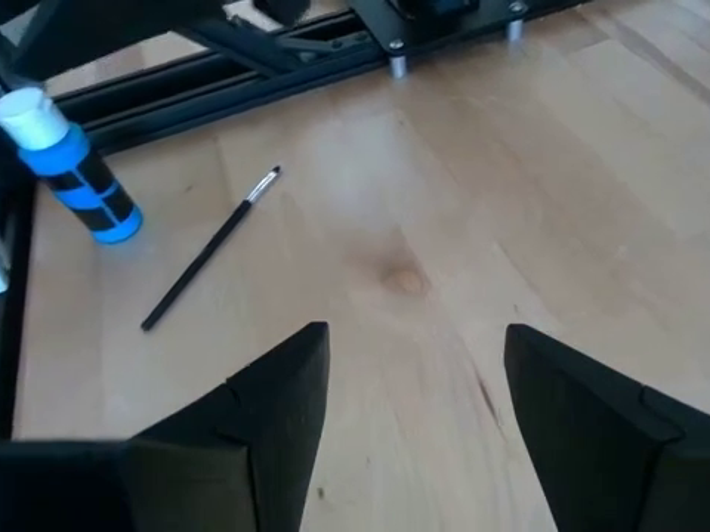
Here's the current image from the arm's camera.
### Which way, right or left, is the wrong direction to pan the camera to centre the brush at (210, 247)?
Right.

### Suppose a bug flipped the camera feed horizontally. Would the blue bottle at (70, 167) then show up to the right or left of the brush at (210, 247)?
Right.

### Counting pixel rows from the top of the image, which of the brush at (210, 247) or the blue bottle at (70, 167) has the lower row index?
The blue bottle.

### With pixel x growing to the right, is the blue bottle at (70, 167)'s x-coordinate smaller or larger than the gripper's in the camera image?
Smaller.

